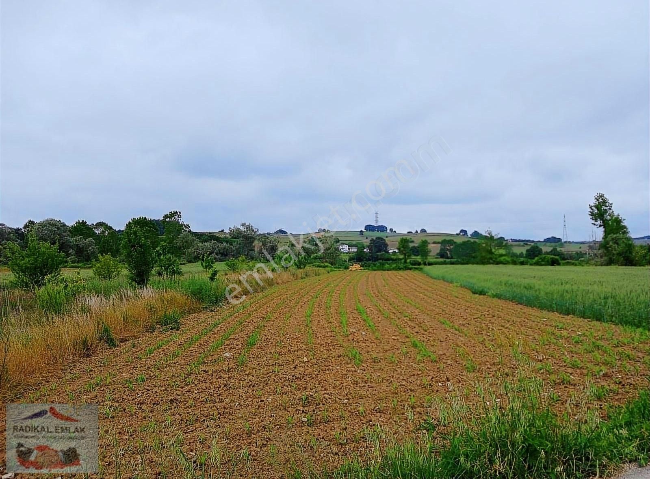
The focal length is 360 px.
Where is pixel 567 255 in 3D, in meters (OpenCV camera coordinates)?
(38.70, 2.50, 58.09)

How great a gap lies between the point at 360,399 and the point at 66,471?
3.26 meters

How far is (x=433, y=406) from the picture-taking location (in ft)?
15.0

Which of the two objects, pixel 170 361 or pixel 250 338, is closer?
pixel 170 361

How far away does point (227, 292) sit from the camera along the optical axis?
15695mm

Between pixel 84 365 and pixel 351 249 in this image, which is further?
pixel 351 249

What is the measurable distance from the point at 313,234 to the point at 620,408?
128 feet

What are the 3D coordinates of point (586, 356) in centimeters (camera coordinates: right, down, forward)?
(508, 227, 707)

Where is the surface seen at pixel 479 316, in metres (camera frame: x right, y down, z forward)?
(4.96, 2.48, 11.64)

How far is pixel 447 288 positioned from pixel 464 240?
52428mm

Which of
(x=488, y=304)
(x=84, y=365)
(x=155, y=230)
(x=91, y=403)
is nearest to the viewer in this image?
(x=91, y=403)

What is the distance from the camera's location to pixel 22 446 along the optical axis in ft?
12.4

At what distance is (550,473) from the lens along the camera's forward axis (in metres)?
2.92

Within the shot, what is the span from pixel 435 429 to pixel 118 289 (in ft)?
35.6

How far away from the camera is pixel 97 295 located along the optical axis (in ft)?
34.6

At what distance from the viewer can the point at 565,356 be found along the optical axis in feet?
23.1

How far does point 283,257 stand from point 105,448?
28378mm

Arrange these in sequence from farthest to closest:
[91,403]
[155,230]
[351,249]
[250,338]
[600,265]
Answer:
[351,249] > [600,265] > [155,230] > [250,338] > [91,403]

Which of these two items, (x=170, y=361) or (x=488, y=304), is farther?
(x=488, y=304)

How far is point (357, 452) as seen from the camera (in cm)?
354

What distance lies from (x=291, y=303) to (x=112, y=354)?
765cm

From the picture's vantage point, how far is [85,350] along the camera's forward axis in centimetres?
712

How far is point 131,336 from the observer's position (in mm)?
8500
